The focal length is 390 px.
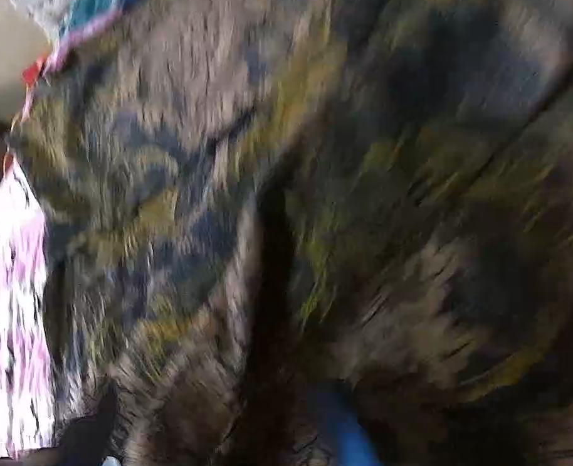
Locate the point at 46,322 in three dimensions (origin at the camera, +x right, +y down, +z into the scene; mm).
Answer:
(-191, 68, 259)

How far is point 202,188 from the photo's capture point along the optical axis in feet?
0.639

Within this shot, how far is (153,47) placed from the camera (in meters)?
0.215

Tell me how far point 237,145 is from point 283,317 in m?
0.082

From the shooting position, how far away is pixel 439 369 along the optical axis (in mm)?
108

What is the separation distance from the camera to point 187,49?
0.636 ft

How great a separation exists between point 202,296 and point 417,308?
0.363 ft

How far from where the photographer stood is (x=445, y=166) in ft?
0.391

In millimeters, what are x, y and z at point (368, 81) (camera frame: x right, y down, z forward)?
(33, -58, 138)

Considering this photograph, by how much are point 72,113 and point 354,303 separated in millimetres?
267

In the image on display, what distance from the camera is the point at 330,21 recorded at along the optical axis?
0.144 metres

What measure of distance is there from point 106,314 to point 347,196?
182mm

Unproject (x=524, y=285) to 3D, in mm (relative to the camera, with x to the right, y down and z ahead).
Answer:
(69, 12, 94)

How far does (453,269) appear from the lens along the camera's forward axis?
0.366 ft

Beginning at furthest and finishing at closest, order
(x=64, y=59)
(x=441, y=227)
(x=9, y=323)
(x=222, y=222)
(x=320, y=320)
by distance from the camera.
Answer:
(x=9, y=323) → (x=64, y=59) → (x=222, y=222) → (x=320, y=320) → (x=441, y=227)

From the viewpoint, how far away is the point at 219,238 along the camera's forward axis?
0.185 meters

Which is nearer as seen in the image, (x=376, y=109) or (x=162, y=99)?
(x=376, y=109)

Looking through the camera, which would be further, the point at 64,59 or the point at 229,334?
the point at 64,59

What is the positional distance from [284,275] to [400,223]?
54 millimetres

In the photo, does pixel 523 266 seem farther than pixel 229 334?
No

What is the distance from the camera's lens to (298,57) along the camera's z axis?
15.6cm

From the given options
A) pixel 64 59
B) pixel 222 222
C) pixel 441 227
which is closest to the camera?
pixel 441 227

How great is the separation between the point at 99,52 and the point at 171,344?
23.2 cm
